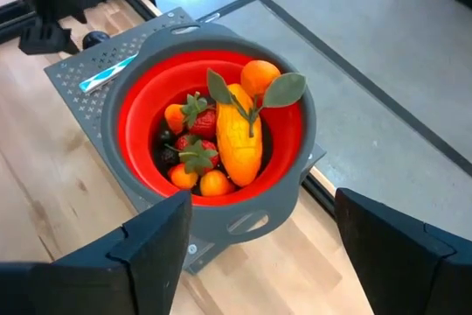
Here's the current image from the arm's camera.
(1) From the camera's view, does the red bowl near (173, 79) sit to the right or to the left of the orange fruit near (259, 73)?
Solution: Left.
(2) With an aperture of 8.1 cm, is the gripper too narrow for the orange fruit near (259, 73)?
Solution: No.
